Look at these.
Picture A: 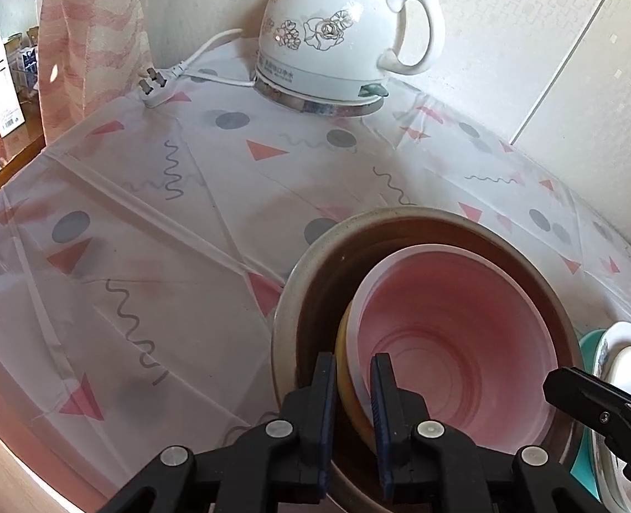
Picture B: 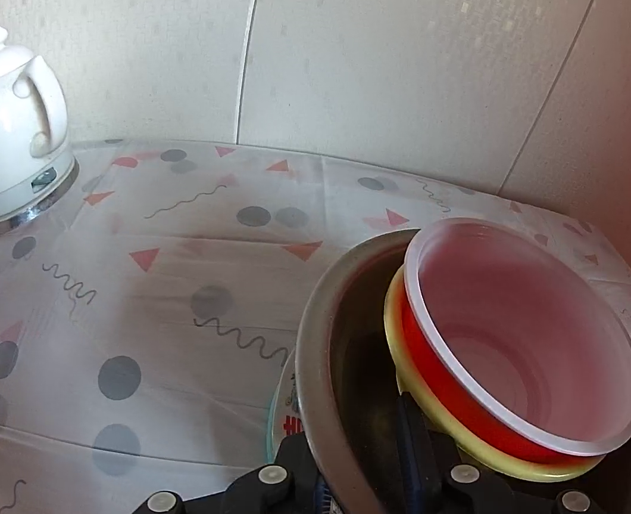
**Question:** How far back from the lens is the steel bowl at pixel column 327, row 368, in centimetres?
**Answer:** 9.9 centimetres

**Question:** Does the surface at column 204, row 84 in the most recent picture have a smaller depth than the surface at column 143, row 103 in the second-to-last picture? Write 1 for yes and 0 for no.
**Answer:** 0

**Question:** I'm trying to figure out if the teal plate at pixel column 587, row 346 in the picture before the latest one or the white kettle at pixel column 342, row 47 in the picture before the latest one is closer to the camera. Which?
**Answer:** the teal plate

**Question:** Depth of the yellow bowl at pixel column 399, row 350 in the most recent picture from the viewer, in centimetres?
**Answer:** 10.4 centimetres

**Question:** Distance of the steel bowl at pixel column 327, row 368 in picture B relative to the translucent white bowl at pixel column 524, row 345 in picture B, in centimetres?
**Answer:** 11.3 centimetres

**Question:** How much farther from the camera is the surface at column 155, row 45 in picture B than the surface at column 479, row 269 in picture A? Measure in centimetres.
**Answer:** 17.3 centimetres

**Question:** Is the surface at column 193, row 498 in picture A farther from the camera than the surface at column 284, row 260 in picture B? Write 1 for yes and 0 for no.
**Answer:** 0

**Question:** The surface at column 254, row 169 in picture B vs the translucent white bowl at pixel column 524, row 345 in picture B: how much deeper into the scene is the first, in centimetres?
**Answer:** 23.7 centimetres

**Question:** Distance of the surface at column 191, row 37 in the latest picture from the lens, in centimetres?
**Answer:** 34.0 centimetres

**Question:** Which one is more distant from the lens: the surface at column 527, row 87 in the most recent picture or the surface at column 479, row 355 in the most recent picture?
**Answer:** the surface at column 527, row 87 in the most recent picture

